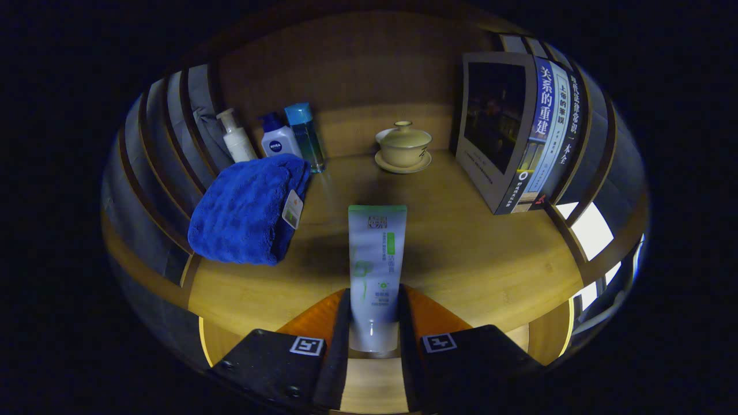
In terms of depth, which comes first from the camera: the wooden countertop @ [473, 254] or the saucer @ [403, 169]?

wooden countertop

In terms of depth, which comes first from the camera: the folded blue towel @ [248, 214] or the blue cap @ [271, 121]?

folded blue towel

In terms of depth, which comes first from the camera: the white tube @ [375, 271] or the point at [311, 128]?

white tube @ [375, 271]

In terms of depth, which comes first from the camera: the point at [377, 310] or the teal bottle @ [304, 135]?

point at [377, 310]

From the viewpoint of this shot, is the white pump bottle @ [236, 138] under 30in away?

Yep

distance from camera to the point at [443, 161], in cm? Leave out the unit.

33.5

